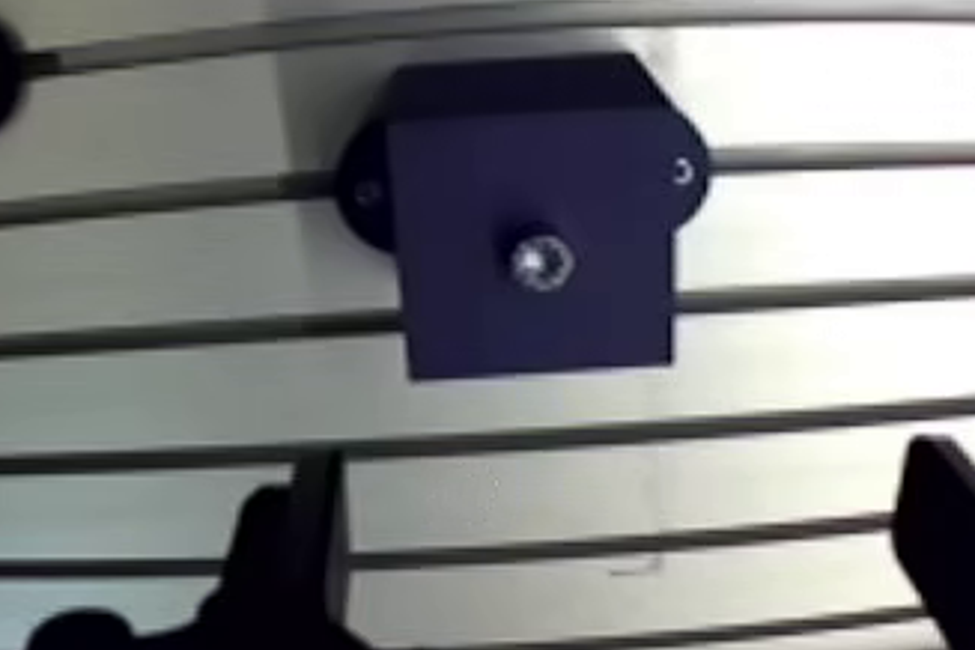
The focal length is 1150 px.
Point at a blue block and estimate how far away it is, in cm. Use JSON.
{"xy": [496, 141], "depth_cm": 28.8}
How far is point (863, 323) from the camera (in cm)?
38.6
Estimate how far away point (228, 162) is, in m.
0.36
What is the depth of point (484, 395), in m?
0.40
